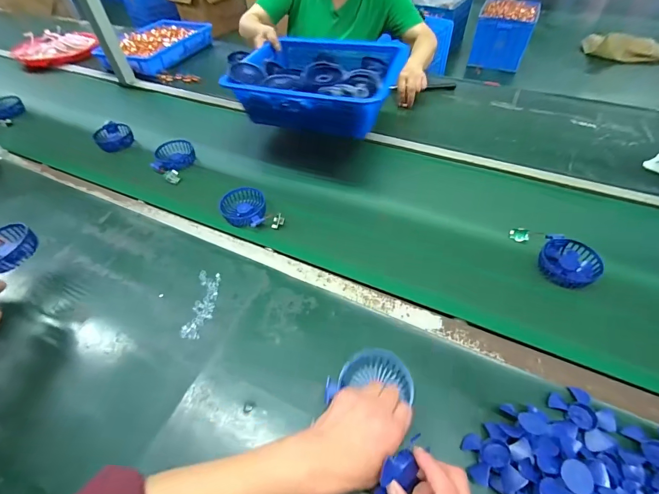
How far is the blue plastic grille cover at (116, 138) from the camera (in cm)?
85.3
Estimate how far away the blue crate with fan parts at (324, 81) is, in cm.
80.5
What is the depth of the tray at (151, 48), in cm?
117.7
